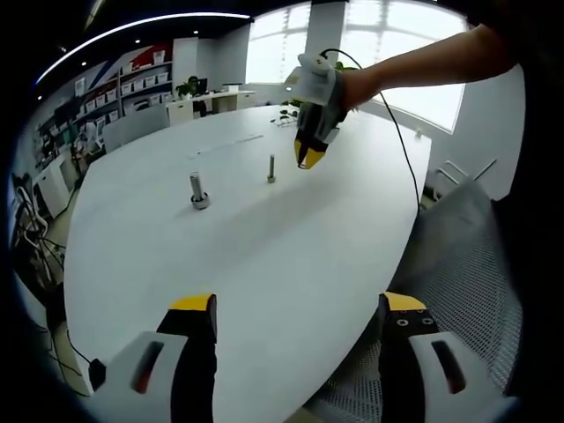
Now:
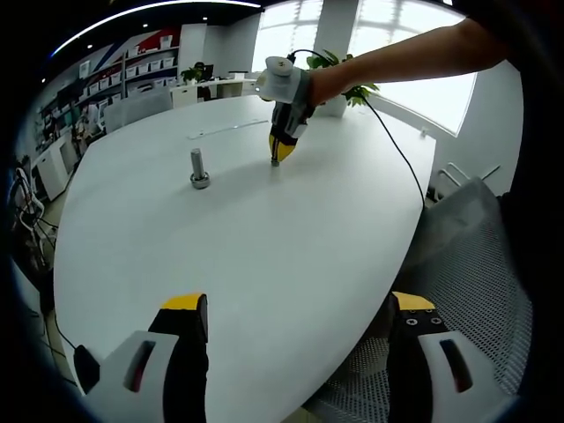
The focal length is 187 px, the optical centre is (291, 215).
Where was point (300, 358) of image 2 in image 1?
[301, 361]
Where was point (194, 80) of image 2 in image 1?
[189, 95]
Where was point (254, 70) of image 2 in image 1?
[247, 81]
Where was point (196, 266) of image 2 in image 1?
[203, 282]
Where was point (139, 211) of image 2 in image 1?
[146, 232]
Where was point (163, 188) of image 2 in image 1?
[167, 208]
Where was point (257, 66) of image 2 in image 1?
[250, 78]
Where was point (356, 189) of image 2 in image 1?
[351, 199]
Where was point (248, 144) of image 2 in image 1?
[245, 161]
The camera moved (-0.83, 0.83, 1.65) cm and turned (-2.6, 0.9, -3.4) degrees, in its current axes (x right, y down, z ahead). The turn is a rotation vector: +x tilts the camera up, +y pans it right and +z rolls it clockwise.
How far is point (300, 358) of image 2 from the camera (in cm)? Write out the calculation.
In image 1: (301, 361)
Lens distortion: too large to triangulate
Depth by eye ≈ 13.7 cm
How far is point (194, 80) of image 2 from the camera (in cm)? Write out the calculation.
In image 1: (189, 95)
Lens distortion: too large to triangulate
Depth by eye ≈ 195.6 cm
